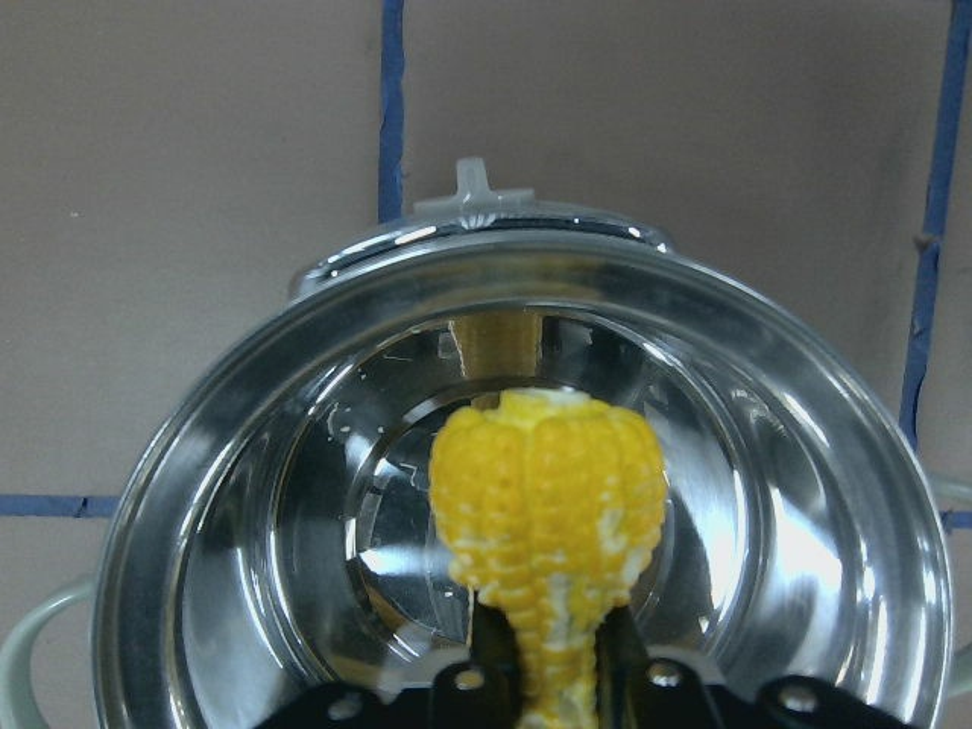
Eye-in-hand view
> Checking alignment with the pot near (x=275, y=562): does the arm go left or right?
The answer is left.
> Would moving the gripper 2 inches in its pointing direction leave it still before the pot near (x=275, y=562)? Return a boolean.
true
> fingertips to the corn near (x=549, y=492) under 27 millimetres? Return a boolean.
false
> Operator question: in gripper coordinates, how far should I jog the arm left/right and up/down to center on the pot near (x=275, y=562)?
Shift 3.6 inches to the left and 1.0 inches down.
